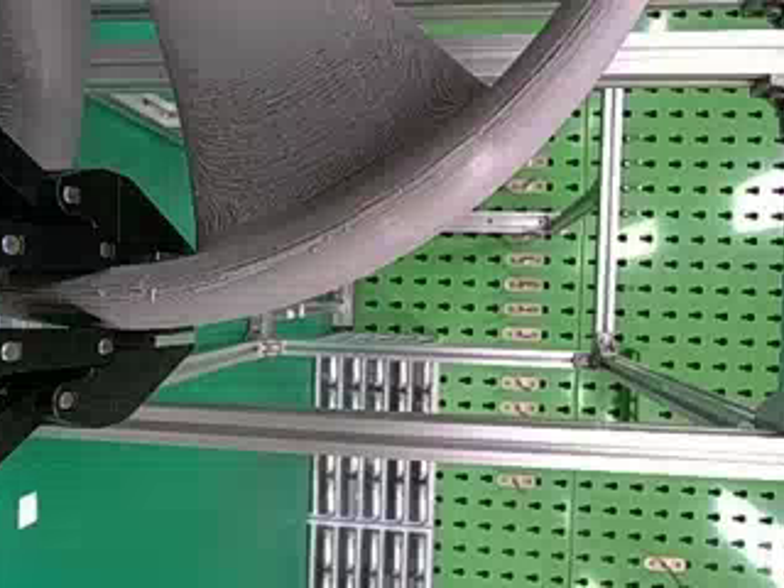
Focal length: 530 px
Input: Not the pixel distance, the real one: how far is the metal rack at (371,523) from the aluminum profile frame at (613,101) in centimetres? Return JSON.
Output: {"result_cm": 77.7}
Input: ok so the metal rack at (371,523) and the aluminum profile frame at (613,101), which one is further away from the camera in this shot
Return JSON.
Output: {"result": "metal rack"}
